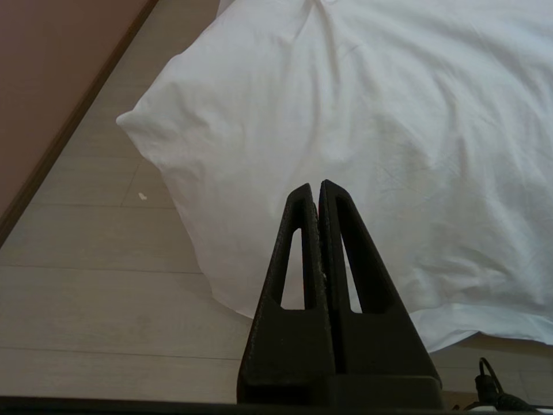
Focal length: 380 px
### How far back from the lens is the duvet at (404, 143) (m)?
0.404 metres

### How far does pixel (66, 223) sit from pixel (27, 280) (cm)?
17.6 centimetres

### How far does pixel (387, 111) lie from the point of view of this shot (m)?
0.400 metres

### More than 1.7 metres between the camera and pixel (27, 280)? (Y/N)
N

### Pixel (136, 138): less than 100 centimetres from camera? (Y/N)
Y

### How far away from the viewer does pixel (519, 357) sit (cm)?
75.6 centimetres

